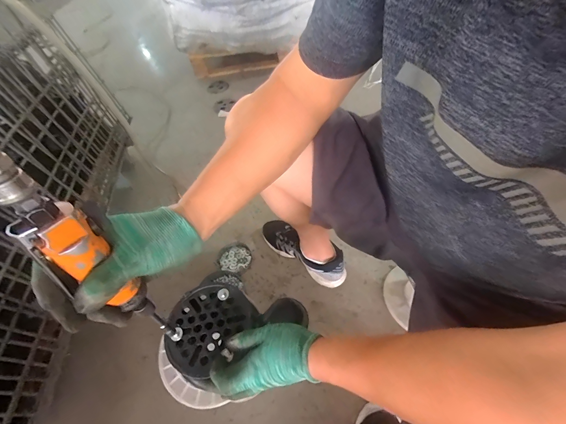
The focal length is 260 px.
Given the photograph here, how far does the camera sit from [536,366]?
168 mm

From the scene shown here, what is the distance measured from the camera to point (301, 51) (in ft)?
0.990

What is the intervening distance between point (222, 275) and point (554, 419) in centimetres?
70.5

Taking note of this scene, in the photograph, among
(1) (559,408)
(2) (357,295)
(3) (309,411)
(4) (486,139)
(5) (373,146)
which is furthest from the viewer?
(2) (357,295)

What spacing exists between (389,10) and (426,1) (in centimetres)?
2.7

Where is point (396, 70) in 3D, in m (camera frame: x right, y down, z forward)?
(0.104, -0.131, 0.239)

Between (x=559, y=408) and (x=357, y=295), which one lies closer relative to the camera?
(x=559, y=408)

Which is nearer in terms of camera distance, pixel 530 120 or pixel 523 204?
pixel 530 120

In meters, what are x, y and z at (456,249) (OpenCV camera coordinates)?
(0.160, 0.035, 0.239)

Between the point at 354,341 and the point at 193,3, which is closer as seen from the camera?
the point at 354,341

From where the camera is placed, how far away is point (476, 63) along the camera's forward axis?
184mm

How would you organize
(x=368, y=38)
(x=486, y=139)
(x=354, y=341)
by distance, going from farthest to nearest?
(x=354, y=341) → (x=368, y=38) → (x=486, y=139)

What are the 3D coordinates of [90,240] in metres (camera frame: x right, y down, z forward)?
(-0.158, 0.023, 0.213)

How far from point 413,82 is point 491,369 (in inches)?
9.45

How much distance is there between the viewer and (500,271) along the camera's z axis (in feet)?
0.671

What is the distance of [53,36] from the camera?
765mm

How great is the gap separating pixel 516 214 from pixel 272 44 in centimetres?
144.1

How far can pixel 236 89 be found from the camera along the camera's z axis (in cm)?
145.1

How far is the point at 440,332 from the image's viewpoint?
0.247 m

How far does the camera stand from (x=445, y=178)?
0.798ft

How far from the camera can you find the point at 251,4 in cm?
109.2

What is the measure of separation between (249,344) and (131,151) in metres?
0.997

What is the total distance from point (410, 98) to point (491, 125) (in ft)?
0.283
